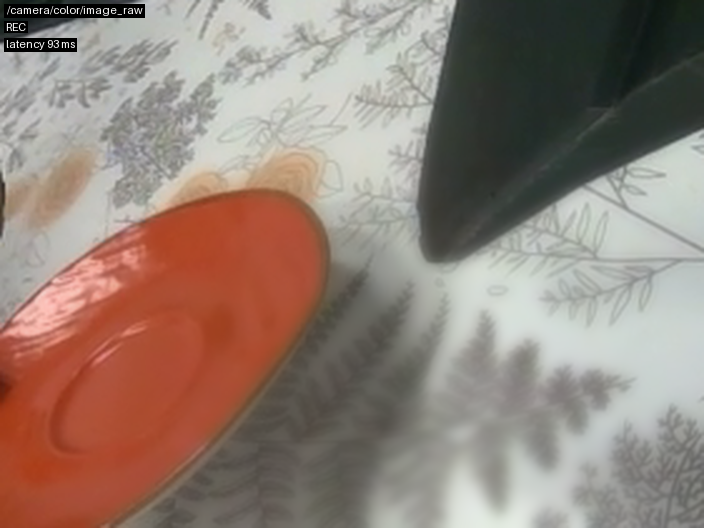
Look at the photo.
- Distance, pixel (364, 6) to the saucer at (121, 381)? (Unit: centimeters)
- That's roughly 15.6 cm.
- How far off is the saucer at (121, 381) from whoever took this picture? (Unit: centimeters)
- Estimated at 23.2 cm.
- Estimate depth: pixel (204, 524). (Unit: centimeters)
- The camera is 22.9 cm from pixel (204, 524).
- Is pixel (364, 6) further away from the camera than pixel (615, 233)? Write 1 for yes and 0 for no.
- 1
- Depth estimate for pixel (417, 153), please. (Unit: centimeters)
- It's roughly 26.2 cm from the lens.
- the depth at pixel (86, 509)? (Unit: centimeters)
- Estimated at 19.3 cm.
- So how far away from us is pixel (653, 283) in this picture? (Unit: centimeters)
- Close to 19.3 cm.
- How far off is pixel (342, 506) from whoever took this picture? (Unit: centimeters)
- Roughly 20.6 cm.
